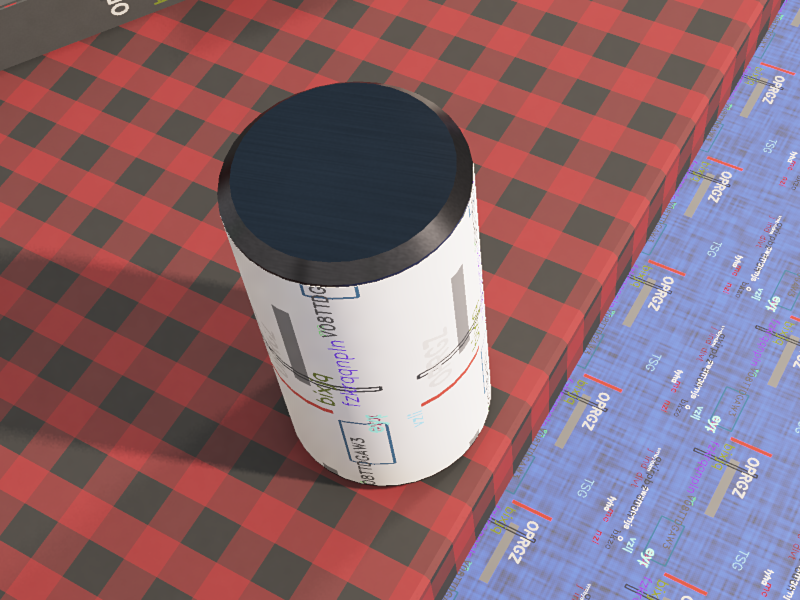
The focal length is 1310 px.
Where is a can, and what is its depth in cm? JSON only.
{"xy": [364, 275], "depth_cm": 31.7}
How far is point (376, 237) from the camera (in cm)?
31.9
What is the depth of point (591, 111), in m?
0.493
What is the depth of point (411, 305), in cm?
33.2
